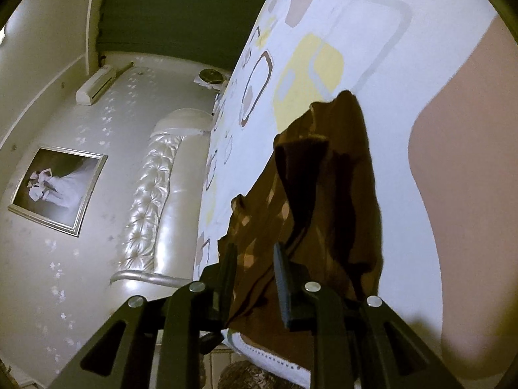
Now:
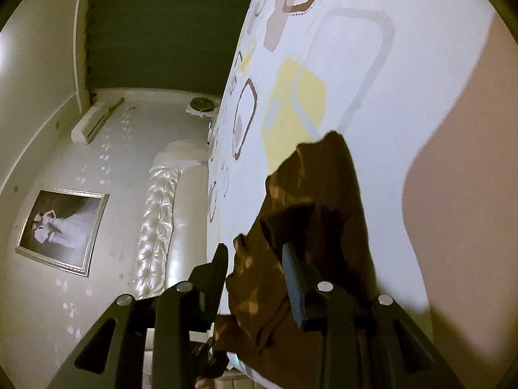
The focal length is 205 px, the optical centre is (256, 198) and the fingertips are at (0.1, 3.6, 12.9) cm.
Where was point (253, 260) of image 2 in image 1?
[251, 218]
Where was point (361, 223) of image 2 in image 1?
[368, 171]
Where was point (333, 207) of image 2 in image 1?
[342, 152]
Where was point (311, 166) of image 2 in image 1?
[321, 124]
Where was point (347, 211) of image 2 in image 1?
[357, 157]
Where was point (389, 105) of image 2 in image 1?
[400, 73]
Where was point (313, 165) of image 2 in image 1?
[324, 123]
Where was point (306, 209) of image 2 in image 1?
[321, 146]
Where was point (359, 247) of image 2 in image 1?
[365, 192]
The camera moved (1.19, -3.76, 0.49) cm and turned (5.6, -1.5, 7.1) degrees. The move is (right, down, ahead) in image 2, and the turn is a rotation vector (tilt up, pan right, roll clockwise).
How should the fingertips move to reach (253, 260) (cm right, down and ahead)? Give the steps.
Match in image 1: (251, 218)
Lens distortion: too large to triangulate
Depth ≈ 34.6 cm
Right of the camera ≈ -0.4 cm
Down from the camera ≈ 10.8 cm
From the fingertips = (right, down, depth) − fingertips = (-0.4, 10.8, 34.6) − (0.1, 3.6, 12.9) = (-0.5, 7.2, 21.7) cm
Would the fingertips close on that exact spot? no
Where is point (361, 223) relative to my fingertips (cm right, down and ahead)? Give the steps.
Match in image 1: (368, 171)
Lens distortion: too large to triangulate
Depth ≈ 13.9 cm
Right of the camera ≈ 8.0 cm
Down from the camera ≈ 1.9 cm
From the fingertips = (right, down, depth) − fingertips = (8.0, 1.9, 13.9) − (0.1, 3.6, 12.9) = (7.9, -1.7, 1.0) cm
Would the fingertips close on that exact spot? no
